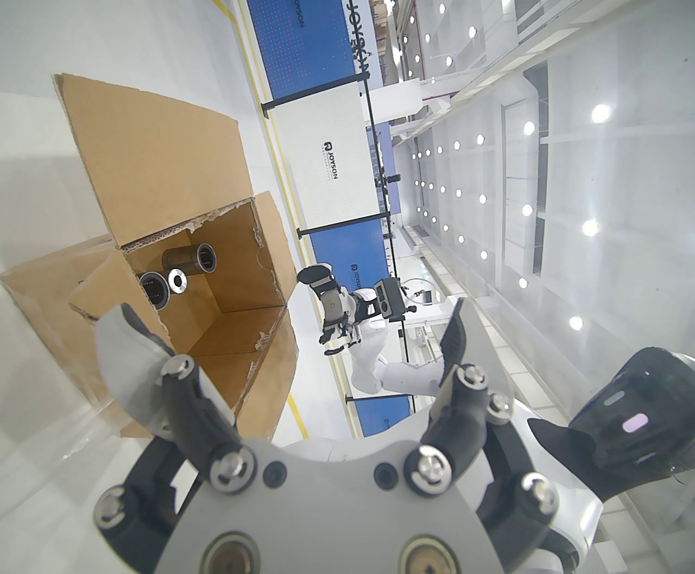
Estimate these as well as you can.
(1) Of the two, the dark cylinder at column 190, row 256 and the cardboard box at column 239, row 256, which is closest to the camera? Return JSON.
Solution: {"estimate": "dark cylinder"}
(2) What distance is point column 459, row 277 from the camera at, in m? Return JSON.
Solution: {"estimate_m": 7.55}
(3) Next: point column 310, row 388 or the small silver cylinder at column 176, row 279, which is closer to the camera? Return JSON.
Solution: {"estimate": "small silver cylinder at column 176, row 279"}
